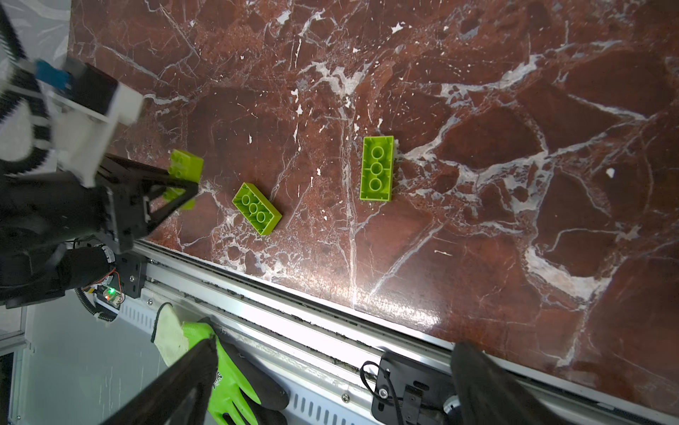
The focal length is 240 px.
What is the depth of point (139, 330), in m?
0.421
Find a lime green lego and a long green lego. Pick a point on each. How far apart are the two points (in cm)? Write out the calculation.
Lime green lego: pixel (251, 202), depth ~ 31.7 cm
Long green lego: pixel (185, 169), depth ~ 29.0 cm
Offset across the image ~ 8.0 cm
Depth offset = 31.7 - 29.0 = 2.7 cm
Straight-line distance = sqrt(offset across the image**2 + depth offset**2) = sqrt(8.0**2 + 2.7**2) = 8.4 cm
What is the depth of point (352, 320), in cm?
29.4
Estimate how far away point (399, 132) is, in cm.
27.0
